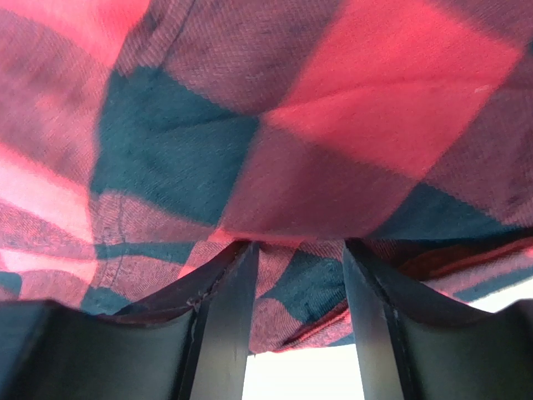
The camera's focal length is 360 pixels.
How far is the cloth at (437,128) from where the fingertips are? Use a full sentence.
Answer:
The gap from the gripper tips to the cloth at (437,128) is around 0.070 meters.
